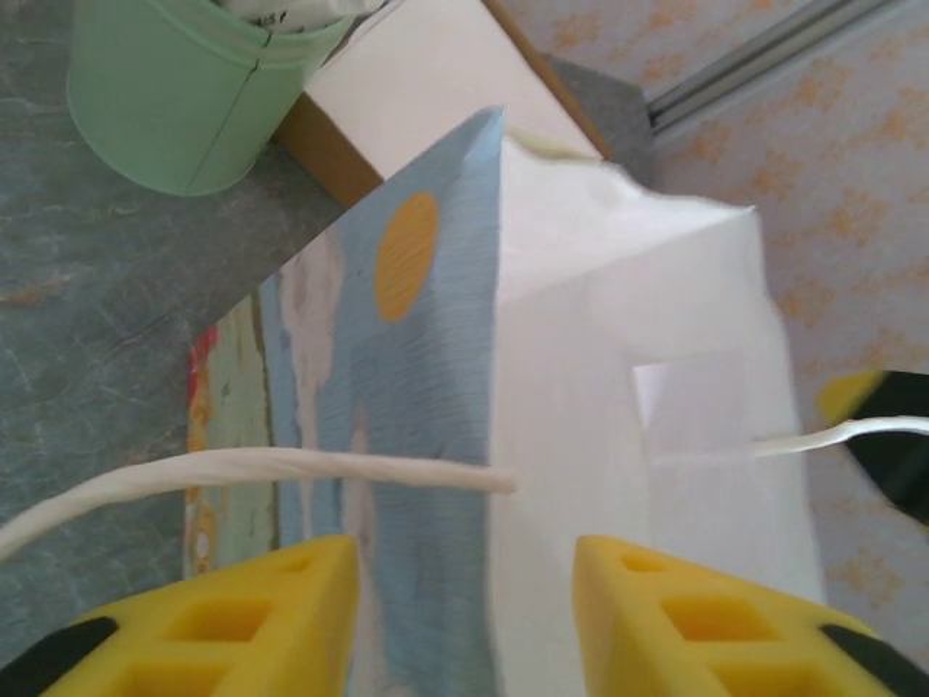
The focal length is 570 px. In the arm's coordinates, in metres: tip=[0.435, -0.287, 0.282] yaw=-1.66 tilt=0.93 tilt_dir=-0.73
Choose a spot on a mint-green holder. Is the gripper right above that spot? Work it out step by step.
Mint-green holder: at (182, 87)
Spot straight below the gripper: (454, 559)
Offset right in the picture ≈ -0.027 m
Offset up in the picture ≈ 0.183 m
Picture right, in the arm's axes = (cos(yaw), sin(yaw)) = (cos(-1.66), sin(-1.66)) = (-0.089, -0.996)
Picture up, in the arm's axes = (-sin(yaw), cos(yaw)) = (0.996, -0.089)
Move = offset right × picture right + offset up × picture up = -0.027 × (-0.089, -0.996) + 0.183 × (0.996, -0.089) = (0.185, 0.011) m
Target = tip + move = (0.435, -0.287) + (0.185, 0.011) = (0.620, -0.276) m
Distance to move = √(0.185² + 0.011²) = 0.185 m
Lined up (within 0.02 m)? 0.185 ≥ 0.02, so no
